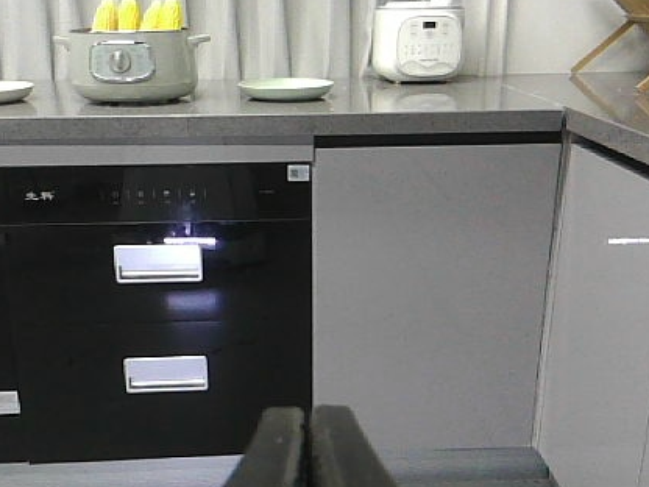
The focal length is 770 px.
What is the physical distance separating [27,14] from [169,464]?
1.14 metres

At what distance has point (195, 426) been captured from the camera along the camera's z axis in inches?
63.16

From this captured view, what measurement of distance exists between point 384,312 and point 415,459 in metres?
0.36

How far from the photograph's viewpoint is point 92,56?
4.778ft

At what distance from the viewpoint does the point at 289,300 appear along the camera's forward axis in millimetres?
1525

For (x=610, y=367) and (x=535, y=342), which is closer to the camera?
(x=610, y=367)

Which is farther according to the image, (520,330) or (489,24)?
(489,24)

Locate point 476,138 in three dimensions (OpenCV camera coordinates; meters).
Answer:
(0.279, -0.193, 1.440)

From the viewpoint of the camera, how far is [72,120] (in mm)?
1377

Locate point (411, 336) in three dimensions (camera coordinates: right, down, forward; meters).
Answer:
(0.175, 0.189, 1.562)

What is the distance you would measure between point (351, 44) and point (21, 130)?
0.92 metres

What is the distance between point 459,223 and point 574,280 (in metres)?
0.23

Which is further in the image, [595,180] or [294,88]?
[294,88]

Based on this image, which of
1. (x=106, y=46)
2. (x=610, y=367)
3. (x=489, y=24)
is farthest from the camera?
(x=489, y=24)

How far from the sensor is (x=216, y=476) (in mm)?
1649

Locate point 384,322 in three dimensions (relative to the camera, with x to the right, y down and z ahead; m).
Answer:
(0.120, 0.159, 1.548)

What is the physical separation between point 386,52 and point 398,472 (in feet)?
3.15

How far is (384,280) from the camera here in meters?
1.52

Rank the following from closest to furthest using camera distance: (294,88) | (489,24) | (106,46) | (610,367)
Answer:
(610,367) < (106,46) < (294,88) < (489,24)

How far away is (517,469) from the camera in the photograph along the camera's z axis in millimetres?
1692

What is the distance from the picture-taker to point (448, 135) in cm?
143.2

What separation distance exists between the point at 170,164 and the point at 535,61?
3.548ft

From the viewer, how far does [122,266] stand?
1.48 meters
